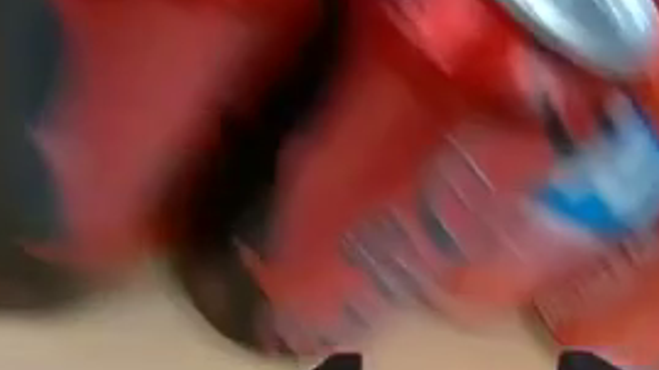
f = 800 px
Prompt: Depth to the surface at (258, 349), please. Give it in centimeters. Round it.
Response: 21 centimeters

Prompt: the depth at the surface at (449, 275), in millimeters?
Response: 180 millimeters

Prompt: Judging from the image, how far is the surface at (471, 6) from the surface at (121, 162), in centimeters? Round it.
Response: 7 centimeters

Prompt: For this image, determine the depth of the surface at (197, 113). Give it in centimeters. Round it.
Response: 15 centimeters

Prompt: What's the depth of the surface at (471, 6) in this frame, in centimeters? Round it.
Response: 14 centimeters

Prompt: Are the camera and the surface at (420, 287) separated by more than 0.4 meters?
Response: no

